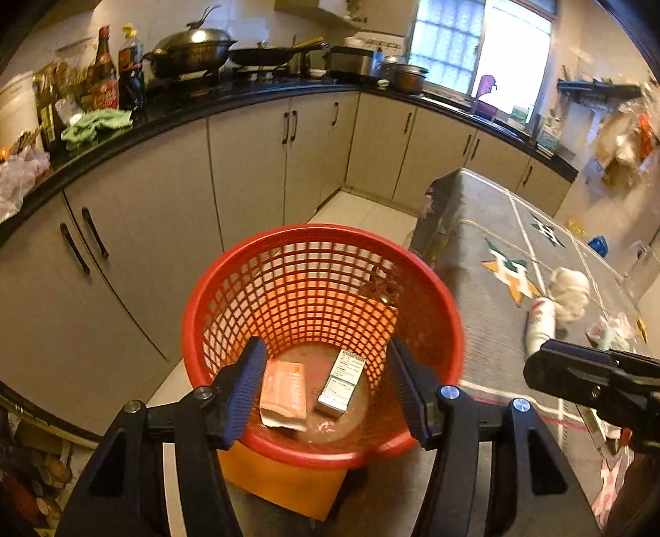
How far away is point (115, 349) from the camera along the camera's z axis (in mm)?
473

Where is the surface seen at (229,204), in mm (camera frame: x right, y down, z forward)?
(-320, -206, 753)

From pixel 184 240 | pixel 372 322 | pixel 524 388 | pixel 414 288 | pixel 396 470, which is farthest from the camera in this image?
pixel 184 240

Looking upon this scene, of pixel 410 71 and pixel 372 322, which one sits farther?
pixel 410 71

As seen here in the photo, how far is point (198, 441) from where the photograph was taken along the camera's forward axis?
0.166 feet

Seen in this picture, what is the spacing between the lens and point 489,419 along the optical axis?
0.061m

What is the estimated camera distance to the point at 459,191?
400 mm

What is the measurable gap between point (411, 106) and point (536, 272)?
1351mm

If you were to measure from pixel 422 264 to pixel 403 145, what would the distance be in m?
1.434

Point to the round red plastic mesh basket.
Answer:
(322, 285)

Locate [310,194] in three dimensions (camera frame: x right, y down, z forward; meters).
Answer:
(-0.105, -0.389, 1.315)

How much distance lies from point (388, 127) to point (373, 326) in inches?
57.25

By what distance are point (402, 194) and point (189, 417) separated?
5.640 ft

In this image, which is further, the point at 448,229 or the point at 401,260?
the point at 448,229

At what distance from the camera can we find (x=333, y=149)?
1327mm

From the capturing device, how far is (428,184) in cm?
147.3

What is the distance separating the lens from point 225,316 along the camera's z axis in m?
0.209

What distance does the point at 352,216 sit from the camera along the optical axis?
61.70 inches
